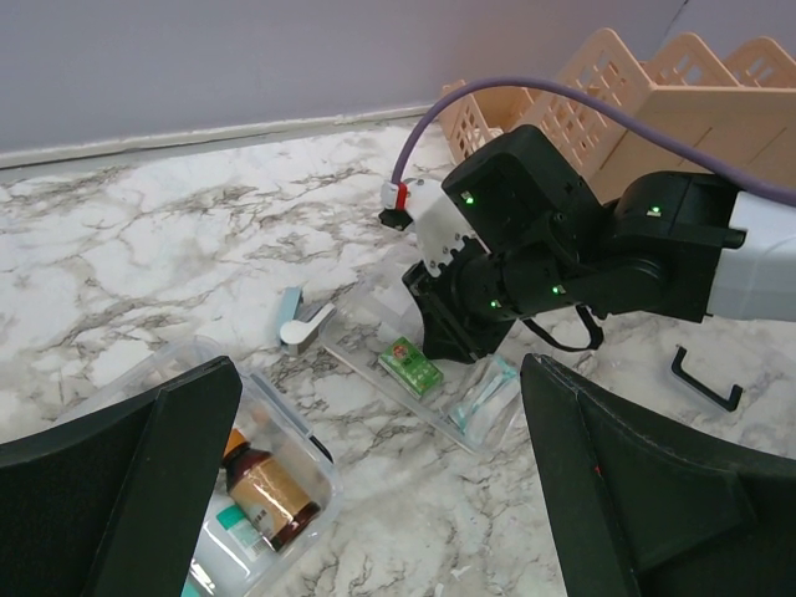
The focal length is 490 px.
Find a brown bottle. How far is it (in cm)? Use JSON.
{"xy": [277, 506], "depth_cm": 36.4}
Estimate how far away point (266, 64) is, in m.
0.570
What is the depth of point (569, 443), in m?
0.110
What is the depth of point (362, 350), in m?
0.493
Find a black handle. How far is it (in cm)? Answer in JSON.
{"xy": [728, 403], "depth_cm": 51.4}
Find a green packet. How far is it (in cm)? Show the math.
Position in the image: (402, 360)
Opposite edges: (388, 347), (432, 389)
Apparent size = √((432 − 388)² + (389 − 347)²) = 61 px
True size ≈ 6.0 cm
Distance from the camera = focal length × true size ÷ apparent size = 490 × 6.0 ÷ 61 = 48.2 cm
